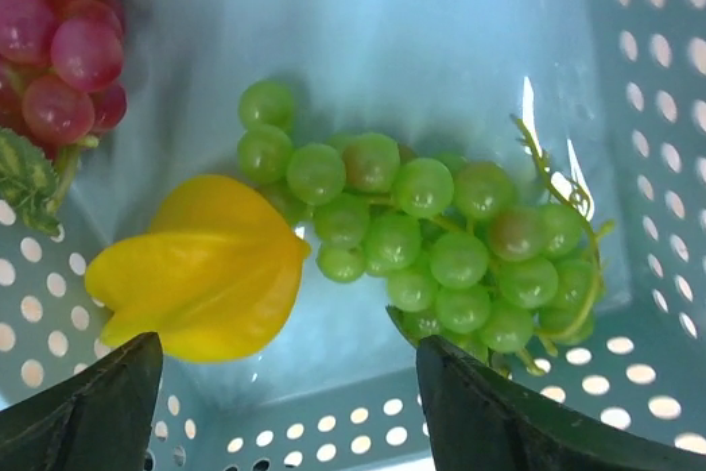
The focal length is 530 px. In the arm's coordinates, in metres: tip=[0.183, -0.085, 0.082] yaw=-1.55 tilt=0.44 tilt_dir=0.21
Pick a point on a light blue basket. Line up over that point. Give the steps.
Light blue basket: pixel (422, 50)
Where the gripper would land: (294, 328)
Error right in the picture ≈ 0.038 m
Error up in the picture ≈ 0.075 m
Picture right, in the arm's axes = (cos(yaw), sin(yaw)) = (cos(-1.55), sin(-1.55)) = (0.021, -1.000)
Picture up, in the arm's axes = (-sin(yaw), cos(yaw)) = (1.000, 0.021)
Move = error right × picture right + error up × picture up = 0.038 × (0.021, -1.000) + 0.075 × (1.000, 0.021) = (0.076, -0.036) m
Goal = tip + move = (0.183, -0.085) + (0.076, -0.036) = (0.259, -0.121) m
Length of the move = √(0.076² + (-0.036)²) = 0.084 m
Lined up before moving (within 0.02 m)? 0.084 ≥ 0.02, so no
